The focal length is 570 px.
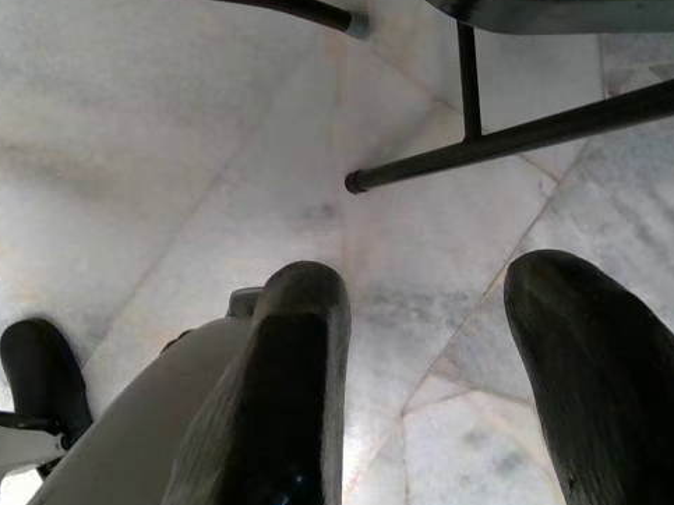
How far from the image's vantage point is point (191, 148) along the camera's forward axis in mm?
631

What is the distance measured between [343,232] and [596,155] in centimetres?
30.5

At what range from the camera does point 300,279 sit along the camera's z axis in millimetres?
90

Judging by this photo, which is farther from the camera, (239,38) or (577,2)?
(239,38)

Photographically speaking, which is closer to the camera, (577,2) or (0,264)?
(577,2)

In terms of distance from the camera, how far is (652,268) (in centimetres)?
64.4

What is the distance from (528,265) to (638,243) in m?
0.636

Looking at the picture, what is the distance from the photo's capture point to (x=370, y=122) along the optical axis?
634 mm

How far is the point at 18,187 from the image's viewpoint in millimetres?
632

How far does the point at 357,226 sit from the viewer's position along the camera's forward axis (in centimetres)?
63.9

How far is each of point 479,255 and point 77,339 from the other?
1.511 feet

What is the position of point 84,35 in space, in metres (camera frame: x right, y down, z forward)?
(-0.276, -0.238, 0.627)

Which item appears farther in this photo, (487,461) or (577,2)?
(487,461)

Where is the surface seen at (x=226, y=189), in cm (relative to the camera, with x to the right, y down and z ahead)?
(-12.3, -7.1, 63.6)

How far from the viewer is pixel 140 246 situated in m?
0.636

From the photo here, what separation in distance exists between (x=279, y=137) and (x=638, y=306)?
0.583 m

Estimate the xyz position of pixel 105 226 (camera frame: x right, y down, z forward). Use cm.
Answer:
(-25.6, -2.9, 63.5)

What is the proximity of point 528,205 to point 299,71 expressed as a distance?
11.79 inches

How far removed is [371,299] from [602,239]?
0.276 meters

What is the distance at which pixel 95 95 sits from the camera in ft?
2.063

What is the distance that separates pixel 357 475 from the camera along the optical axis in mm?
648
